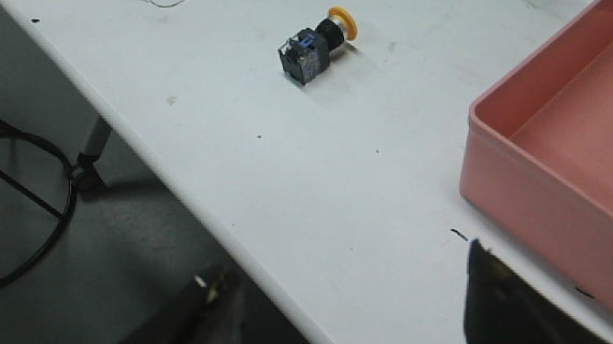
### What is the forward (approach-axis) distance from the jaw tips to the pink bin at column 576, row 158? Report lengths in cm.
32.8 cm.

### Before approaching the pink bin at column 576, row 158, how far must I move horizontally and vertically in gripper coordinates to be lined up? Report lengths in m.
Right by 0.196 m and down by 0.092 m.

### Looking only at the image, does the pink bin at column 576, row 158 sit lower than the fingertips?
No.

